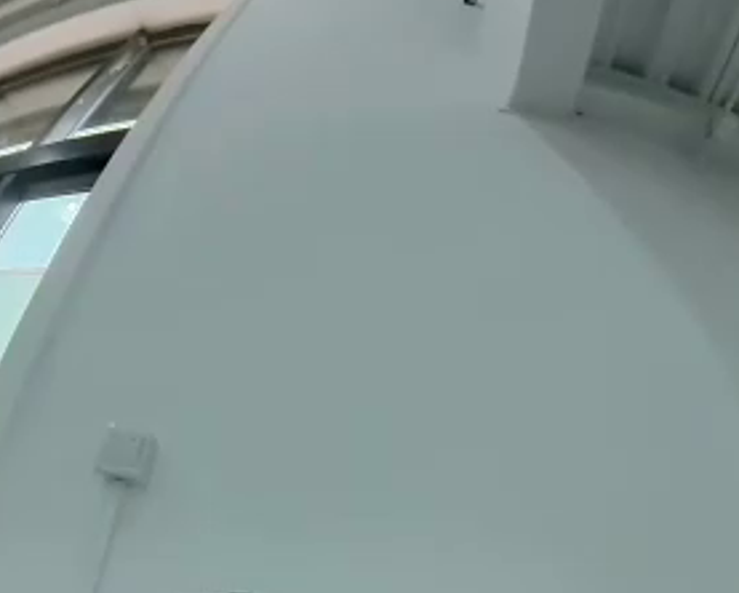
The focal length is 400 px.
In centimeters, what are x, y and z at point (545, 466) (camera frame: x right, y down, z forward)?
(28.3, 24.2, 60.2)

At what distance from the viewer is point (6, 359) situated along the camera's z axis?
1.950 ft

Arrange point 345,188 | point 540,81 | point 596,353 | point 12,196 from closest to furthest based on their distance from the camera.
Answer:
point 596,353 < point 345,188 < point 540,81 < point 12,196

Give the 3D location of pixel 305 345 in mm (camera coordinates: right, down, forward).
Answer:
(-107, 83, 694)

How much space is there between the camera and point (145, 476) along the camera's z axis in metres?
0.51

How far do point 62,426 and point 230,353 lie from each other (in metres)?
0.34

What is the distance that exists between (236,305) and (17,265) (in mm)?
1230

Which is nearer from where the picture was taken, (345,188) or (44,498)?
(44,498)

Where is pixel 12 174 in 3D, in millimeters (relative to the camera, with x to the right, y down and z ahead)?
(-1622, -704, 1465)

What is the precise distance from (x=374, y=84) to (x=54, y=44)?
3202 millimetres

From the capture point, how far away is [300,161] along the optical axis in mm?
1033

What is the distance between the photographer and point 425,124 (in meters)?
1.17

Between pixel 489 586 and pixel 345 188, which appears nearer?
pixel 489 586

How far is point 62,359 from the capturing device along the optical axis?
0.63 m

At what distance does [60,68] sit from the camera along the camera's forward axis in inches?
107.15

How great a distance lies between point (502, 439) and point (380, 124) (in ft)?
2.90

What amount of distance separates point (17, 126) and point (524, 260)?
3.17 m

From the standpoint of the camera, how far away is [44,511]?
17.55 inches

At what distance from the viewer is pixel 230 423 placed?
1.938ft

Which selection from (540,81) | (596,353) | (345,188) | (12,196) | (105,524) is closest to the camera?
(105,524)

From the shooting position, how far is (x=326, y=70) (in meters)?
1.39

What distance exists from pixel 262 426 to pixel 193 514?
0.18m

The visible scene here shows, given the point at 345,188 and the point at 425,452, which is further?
the point at 345,188
